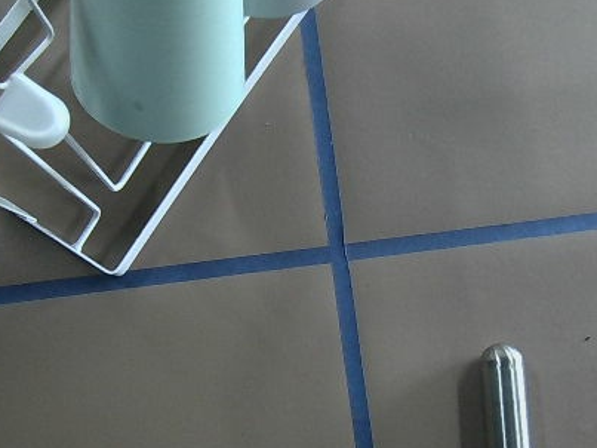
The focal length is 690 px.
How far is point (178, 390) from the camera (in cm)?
38.0
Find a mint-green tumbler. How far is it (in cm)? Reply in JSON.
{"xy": [156, 9], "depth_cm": 24.5}
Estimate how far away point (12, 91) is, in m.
0.230
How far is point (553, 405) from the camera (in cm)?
39.3
